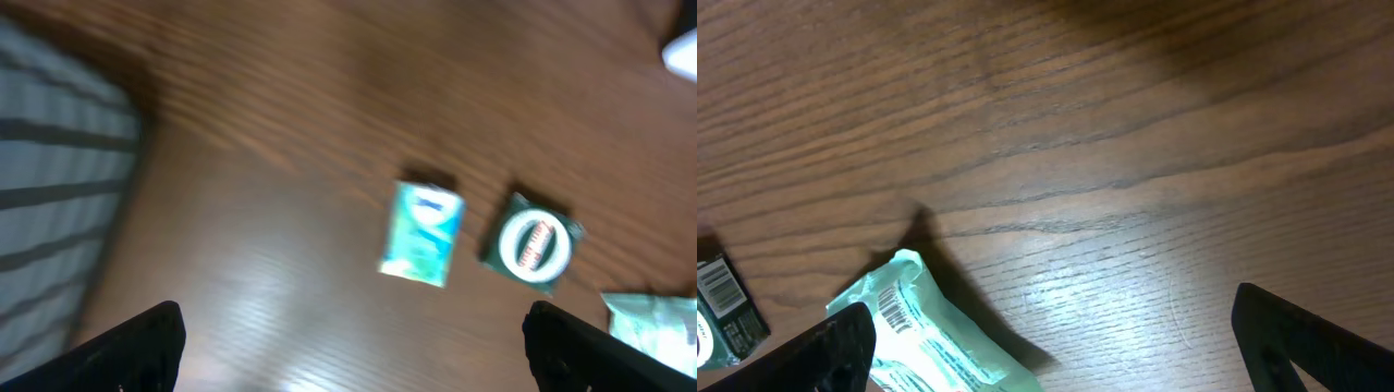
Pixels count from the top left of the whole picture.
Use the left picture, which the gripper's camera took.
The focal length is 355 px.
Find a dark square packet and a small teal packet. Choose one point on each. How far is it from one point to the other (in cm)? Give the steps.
Dark square packet: pixel (533, 241), depth ≈ 28.4 cm
Small teal packet: pixel (422, 231), depth ≈ 27.7 cm
Gap in the image plane ≈ 9.1 cm
Depth gap = 28.4 − 27.7 = 0.7 cm
Total distance = √(gap in the image plane² + depth gap²) = √(9.1² + 0.7²) = 9.1 cm
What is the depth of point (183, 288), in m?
0.31
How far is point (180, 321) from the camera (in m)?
0.10
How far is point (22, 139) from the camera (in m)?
0.16
